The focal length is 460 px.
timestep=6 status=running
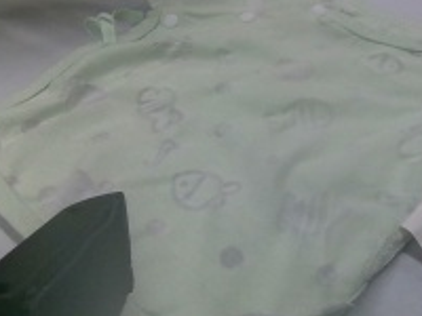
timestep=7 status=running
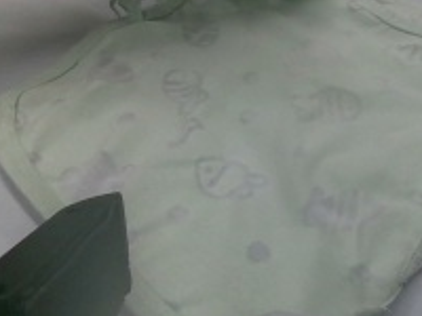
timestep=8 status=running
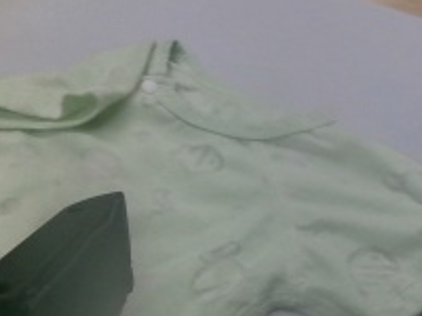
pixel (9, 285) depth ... 6.7 cm
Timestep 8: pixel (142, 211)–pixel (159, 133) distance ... 5.3 cm
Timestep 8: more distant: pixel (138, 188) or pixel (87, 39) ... Pixel (87, 39)
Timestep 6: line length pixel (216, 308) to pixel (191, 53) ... 16.2 cm
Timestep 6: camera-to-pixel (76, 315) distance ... 7.5 cm
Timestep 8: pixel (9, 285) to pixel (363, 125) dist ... 20.7 cm
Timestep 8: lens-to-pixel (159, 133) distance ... 24.3 cm
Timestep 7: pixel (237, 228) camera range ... 16.5 cm
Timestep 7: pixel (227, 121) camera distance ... 20.7 cm
